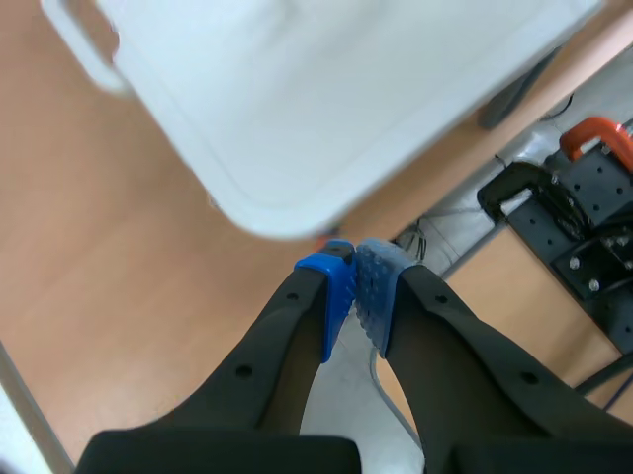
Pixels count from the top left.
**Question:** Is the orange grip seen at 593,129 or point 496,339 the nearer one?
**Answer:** point 496,339

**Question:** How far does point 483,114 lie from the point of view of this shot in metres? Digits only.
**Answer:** 0.433

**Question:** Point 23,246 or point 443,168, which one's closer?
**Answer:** point 443,168

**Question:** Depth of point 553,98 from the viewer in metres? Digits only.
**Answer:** 0.436

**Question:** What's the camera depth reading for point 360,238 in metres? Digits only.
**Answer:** 0.492

